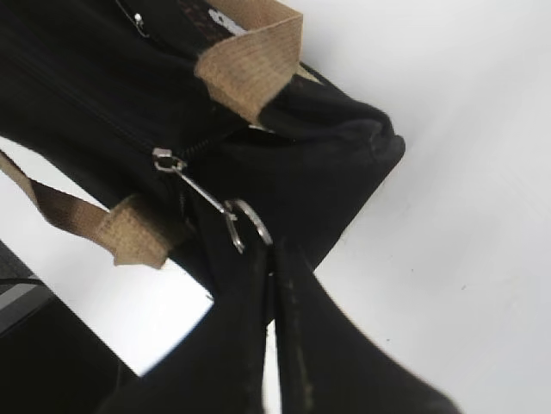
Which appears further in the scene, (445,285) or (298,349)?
(445,285)

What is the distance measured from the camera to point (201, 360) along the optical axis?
2.66 inches

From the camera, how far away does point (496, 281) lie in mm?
297

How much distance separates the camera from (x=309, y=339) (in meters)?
0.07

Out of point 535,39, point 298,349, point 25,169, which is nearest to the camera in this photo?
point 298,349

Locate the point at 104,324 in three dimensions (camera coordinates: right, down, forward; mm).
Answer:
(-137, 105, 337)

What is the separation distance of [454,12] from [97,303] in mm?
345

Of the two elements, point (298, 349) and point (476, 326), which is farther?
point (476, 326)

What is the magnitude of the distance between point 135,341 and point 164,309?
0.115 feet

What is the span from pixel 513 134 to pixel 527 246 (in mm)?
77

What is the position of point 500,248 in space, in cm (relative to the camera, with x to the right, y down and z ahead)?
(15.5, 4.0, 29.6)

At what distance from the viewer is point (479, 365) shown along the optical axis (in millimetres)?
299

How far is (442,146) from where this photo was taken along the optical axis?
0.30 metres

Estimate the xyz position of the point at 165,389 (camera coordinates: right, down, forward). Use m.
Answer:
(-0.015, 0.027, 0.059)

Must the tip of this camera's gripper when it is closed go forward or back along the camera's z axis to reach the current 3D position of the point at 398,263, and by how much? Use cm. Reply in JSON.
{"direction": "forward", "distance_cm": 18.5}

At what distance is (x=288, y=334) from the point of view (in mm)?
77

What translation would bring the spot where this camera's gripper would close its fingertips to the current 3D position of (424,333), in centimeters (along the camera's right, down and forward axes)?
(10.6, 7.6, 18.2)

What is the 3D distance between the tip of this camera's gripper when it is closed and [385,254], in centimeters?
20.3

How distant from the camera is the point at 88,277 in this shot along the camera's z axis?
339 mm

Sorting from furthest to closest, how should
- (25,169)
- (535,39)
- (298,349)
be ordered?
(25,169), (535,39), (298,349)

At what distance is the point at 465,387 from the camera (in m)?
0.30

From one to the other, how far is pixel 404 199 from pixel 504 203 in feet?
0.22

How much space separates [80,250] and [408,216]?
256 millimetres

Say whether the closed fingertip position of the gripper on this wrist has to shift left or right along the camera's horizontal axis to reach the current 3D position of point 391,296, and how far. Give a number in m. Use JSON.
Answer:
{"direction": "right", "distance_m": 0.083}

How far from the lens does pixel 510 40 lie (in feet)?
0.97

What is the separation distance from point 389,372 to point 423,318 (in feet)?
0.86
